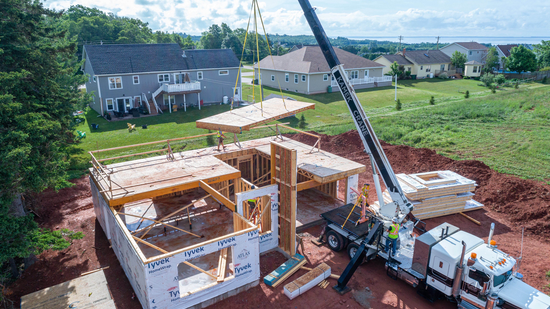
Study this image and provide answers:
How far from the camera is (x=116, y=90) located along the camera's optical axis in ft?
123

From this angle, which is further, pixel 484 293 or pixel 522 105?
pixel 522 105

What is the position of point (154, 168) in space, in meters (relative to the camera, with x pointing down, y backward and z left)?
(0.64, -14.97, 5.36)

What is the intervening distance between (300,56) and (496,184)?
37.0 meters

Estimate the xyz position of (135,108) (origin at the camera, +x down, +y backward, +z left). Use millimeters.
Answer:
(-5169, -37768, 15676)

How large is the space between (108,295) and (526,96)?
1701 inches

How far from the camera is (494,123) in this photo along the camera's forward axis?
1146 inches

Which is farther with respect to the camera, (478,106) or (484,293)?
(478,106)

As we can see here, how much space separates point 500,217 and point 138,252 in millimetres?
16281

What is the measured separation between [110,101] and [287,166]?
31805mm

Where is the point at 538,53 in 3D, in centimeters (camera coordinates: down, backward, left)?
(-1934, -6410, -5046)

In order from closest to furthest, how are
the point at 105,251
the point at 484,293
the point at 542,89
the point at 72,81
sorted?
1. the point at 484,293
2. the point at 105,251
3. the point at 72,81
4. the point at 542,89

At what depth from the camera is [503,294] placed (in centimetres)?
895

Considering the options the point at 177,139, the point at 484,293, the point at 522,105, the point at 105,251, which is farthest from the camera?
the point at 522,105

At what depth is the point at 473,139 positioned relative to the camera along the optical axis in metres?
25.7

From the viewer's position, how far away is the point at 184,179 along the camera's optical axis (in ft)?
44.3

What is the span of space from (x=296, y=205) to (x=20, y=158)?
397 inches

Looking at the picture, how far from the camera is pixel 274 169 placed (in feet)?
44.3

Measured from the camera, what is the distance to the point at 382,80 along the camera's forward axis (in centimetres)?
5259

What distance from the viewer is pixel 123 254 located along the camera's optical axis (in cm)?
1201

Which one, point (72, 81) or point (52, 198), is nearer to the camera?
point (52, 198)

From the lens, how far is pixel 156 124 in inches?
1329

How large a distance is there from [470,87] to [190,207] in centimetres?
5133
